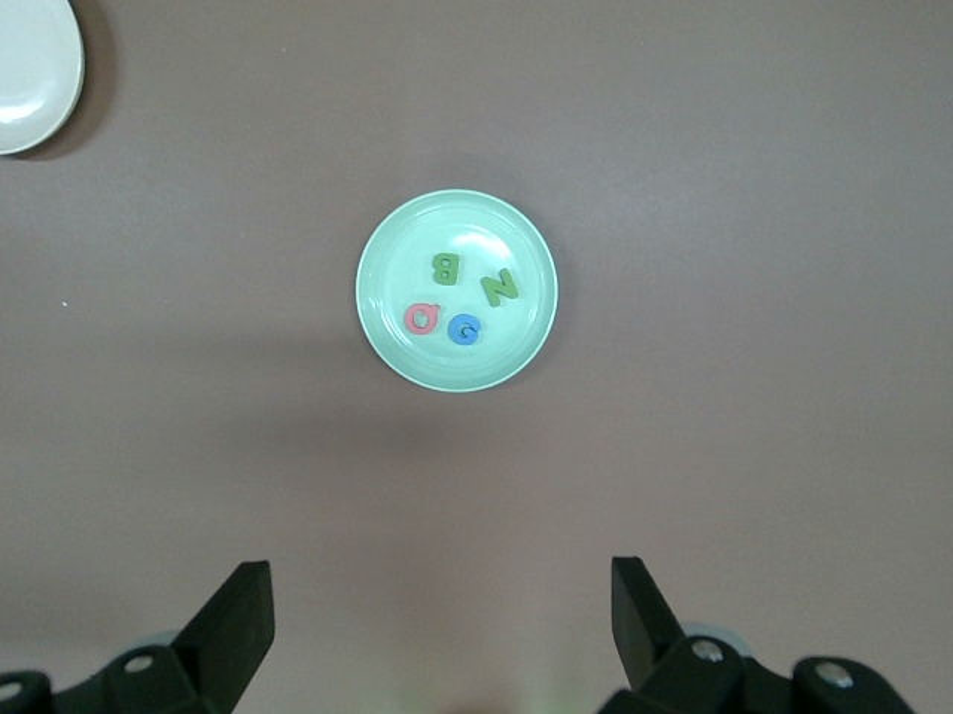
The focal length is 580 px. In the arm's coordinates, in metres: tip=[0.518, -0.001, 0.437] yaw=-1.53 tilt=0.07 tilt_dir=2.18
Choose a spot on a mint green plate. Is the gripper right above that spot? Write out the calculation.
Mint green plate: at (457, 286)
Going straight down, the gripper lands at: (491, 351)
Error right in the image ≈ -0.033 m
Error up in the image ≈ 0.066 m
Image right, in the arm's axes = (cos(yaw), sin(yaw)) = (cos(-1.53), sin(-1.53)) = (0.041, -0.999)
Image up, in the arm's axes = (-sin(yaw), cos(yaw)) = (0.999, 0.041)
Move = error right × image right + error up × image up = -0.033 × (0.041, -0.999) + 0.066 × (0.999, 0.041) = (0.065, 0.036) m
Target = tip + move = (0.518, -0.001) + (0.065, 0.036) = (0.583, 0.035) m
Length of the move = √(0.065² + 0.036²) = 0.074 m
Lined up (within 0.02 m)? 0.074 ≥ 0.02, so no
